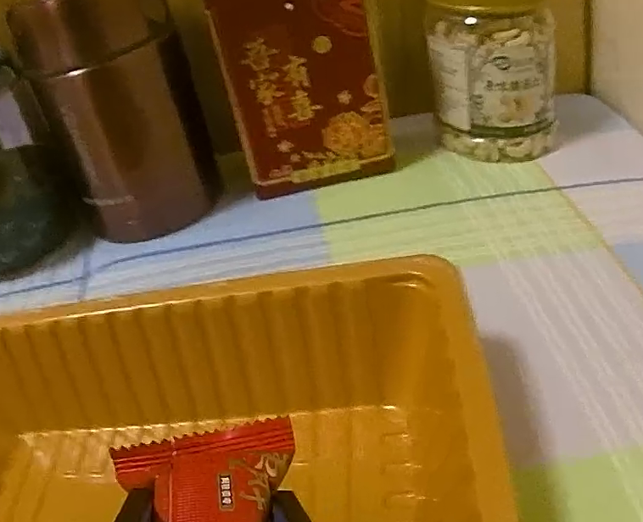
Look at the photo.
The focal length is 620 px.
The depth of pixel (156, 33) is 40 cm.
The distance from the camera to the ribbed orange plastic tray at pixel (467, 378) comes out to 22 cm.
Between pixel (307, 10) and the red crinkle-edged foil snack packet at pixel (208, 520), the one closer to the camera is the red crinkle-edged foil snack packet at pixel (208, 520).
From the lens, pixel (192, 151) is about 45 cm away.
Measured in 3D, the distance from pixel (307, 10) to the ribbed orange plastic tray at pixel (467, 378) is 28 cm.
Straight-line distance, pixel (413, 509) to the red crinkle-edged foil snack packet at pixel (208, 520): 16 cm.
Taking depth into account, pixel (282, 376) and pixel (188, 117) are 23 cm apart.
